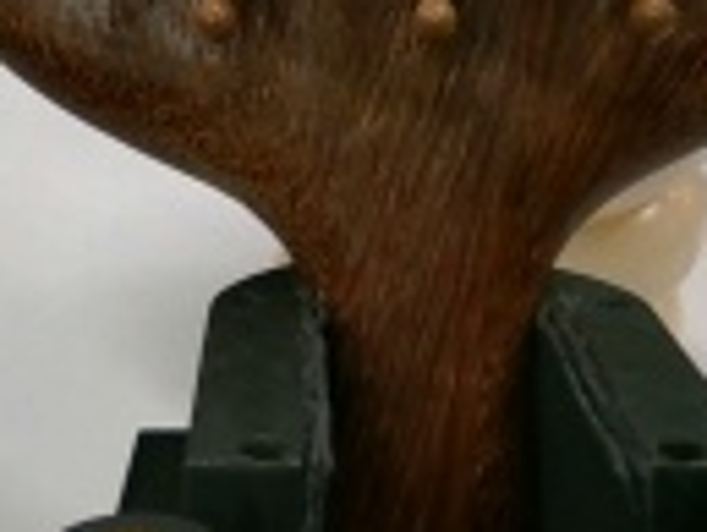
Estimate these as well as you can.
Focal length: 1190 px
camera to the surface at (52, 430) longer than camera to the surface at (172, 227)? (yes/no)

No.

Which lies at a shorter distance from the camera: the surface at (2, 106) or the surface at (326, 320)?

surface at (326, 320)

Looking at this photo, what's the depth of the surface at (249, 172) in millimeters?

90

